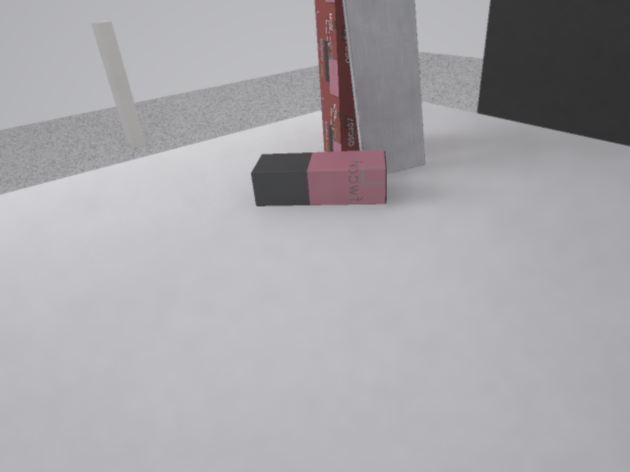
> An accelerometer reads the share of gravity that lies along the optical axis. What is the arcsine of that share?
31°.
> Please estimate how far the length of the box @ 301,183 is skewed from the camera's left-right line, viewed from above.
6°.
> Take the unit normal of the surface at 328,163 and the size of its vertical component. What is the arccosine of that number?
0°.
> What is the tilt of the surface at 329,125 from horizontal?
90°.
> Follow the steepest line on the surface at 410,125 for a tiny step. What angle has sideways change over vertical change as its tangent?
12°.
